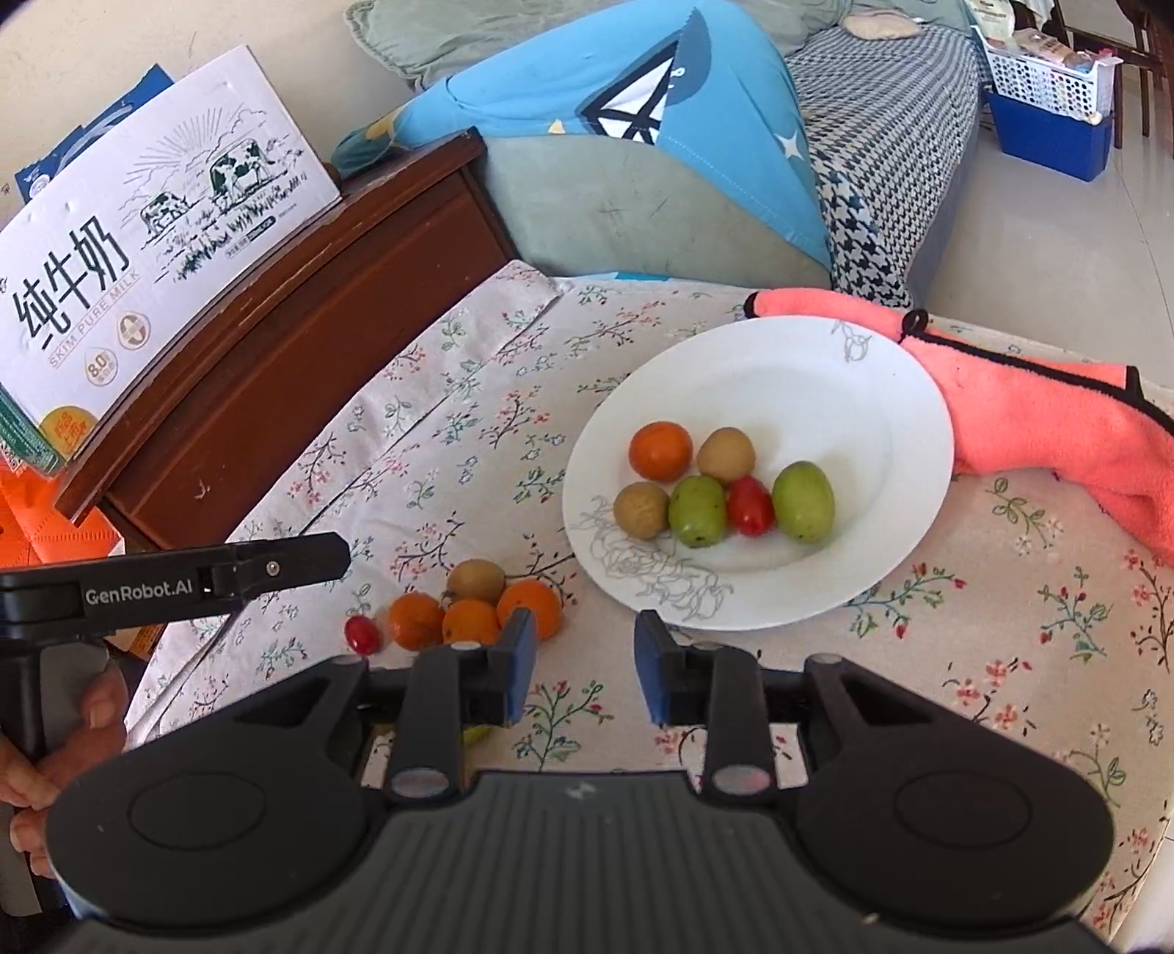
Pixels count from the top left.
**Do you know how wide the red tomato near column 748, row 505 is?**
2.1 cm.

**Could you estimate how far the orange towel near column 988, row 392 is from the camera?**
21.1 cm.

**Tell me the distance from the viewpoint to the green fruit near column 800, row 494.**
21.9 cm.

